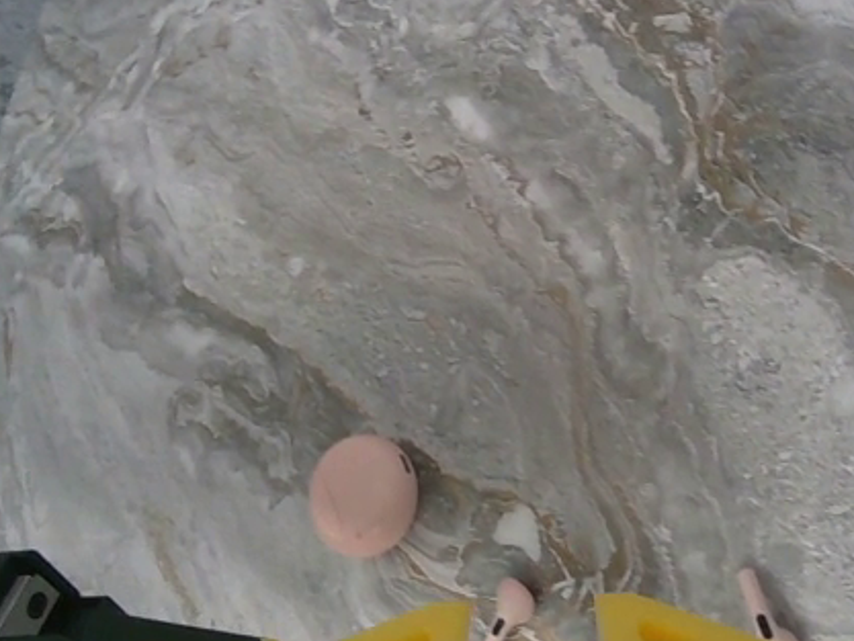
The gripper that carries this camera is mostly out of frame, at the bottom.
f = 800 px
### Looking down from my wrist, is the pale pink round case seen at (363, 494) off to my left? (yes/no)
yes

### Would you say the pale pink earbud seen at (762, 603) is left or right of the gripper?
Pretty sure it's right.

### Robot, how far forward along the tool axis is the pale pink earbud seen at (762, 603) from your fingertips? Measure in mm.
That'd be 115 mm.

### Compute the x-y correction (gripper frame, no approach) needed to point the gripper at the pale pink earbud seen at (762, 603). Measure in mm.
The gripper should go 72 mm right and 106 mm down.

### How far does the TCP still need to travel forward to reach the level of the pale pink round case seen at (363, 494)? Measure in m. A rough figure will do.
Around 0.19 m forward.

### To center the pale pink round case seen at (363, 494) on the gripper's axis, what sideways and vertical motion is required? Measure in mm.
Shift 64 mm left and 122 mm down.

